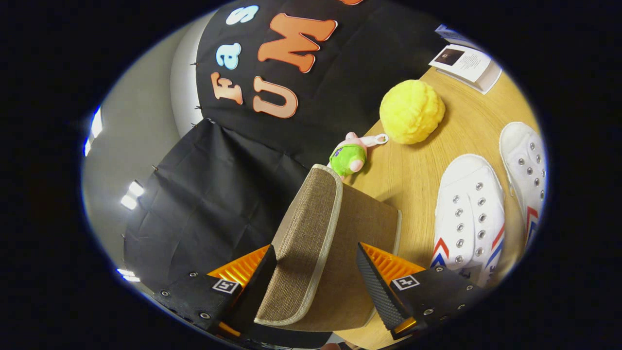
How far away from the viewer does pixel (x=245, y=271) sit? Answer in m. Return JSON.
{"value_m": 0.087}

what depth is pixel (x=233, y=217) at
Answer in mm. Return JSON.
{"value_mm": 871}

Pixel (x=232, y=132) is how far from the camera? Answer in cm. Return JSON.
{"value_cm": 115.1}

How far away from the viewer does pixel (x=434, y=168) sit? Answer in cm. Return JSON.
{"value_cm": 21.6}

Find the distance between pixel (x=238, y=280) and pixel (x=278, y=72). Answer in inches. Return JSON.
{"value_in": 34.6}

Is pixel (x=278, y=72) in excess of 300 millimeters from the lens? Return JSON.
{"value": true}

